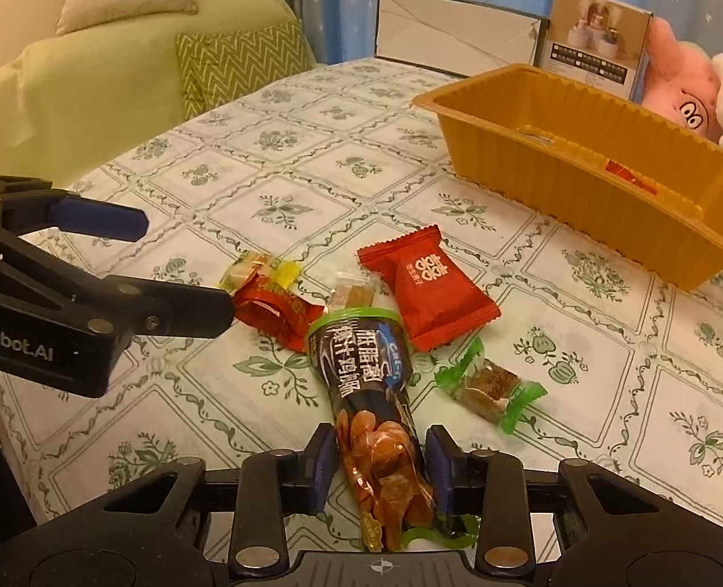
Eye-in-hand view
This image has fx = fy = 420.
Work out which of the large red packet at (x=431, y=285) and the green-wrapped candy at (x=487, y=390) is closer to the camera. The nearer one is the green-wrapped candy.
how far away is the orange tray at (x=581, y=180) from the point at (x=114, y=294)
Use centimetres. Estimated: 26.8 centimetres.
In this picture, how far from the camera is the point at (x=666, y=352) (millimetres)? Roughly 201 millimetres.
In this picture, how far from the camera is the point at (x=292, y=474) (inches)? Roughly 3.5 inches from the viewpoint.
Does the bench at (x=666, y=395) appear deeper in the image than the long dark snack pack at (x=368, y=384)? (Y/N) Y.
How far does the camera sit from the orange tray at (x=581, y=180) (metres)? I'd say 0.248 metres.
